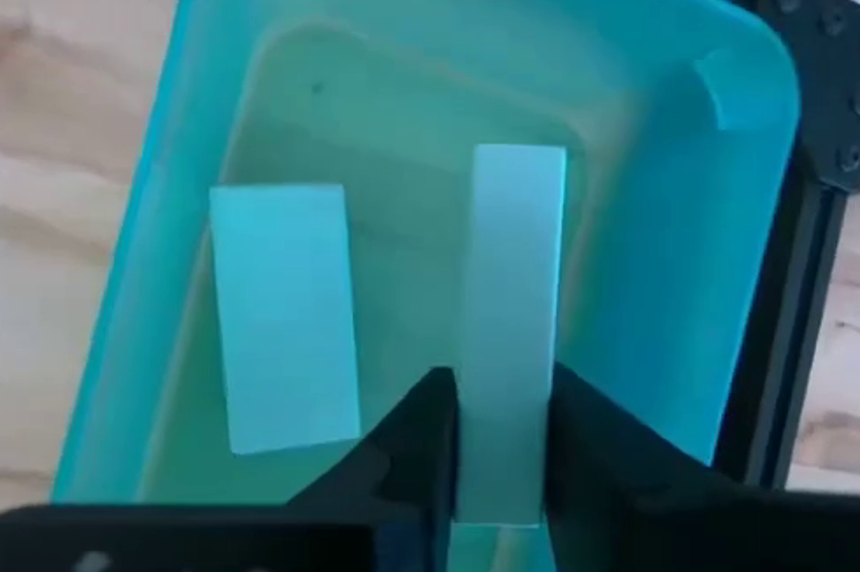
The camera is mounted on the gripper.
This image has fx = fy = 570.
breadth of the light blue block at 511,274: 1.4 cm
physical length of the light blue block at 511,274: 6.0 cm
